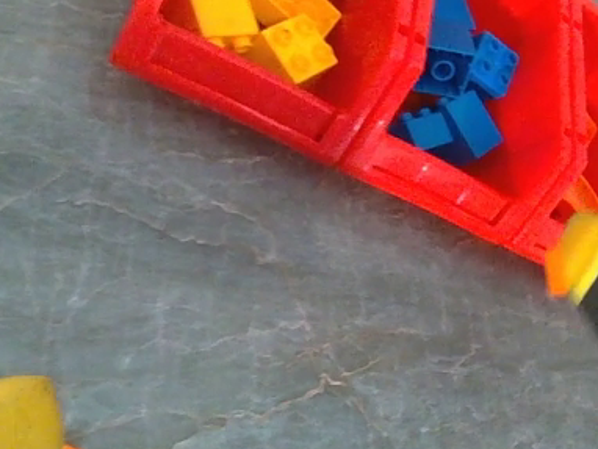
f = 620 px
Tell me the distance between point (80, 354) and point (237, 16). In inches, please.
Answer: 6.7
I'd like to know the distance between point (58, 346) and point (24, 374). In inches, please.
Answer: 0.6
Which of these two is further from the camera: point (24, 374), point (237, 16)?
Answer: point (237, 16)
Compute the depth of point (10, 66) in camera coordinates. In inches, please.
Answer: 10.9
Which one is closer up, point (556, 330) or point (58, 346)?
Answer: point (58, 346)
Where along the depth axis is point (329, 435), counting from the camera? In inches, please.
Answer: 12.1
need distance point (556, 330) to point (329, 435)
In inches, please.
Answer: 7.4
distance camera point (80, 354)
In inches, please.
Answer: 10.3
